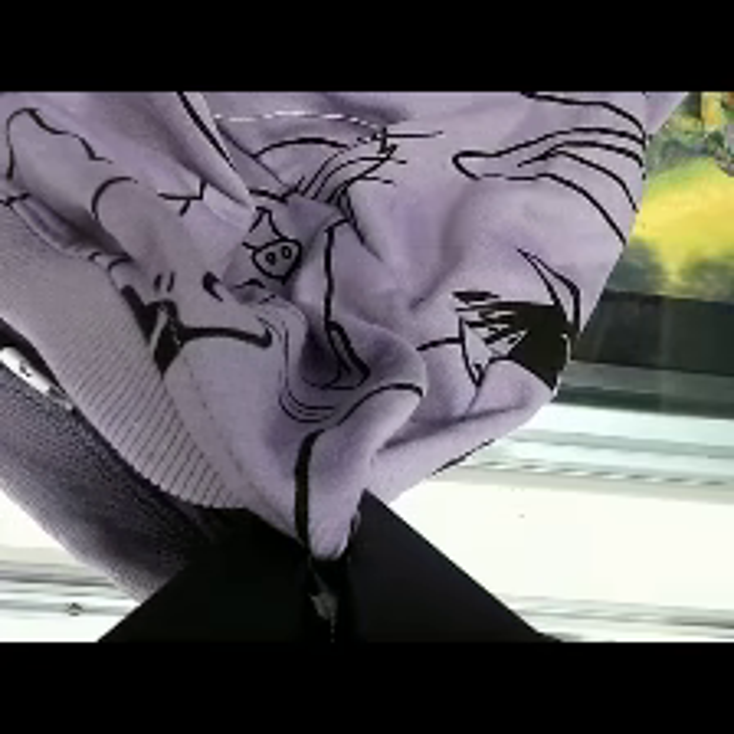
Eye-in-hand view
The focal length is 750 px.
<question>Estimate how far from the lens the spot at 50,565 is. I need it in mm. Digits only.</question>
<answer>395</answer>
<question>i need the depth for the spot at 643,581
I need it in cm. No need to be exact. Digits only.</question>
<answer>42</answer>
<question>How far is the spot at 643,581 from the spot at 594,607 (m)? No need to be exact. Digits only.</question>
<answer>0.03</answer>
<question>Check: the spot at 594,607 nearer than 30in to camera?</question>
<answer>Yes.</answer>
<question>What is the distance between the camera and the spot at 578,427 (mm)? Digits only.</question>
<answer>368</answer>
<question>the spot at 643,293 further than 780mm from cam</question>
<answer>No.</answer>
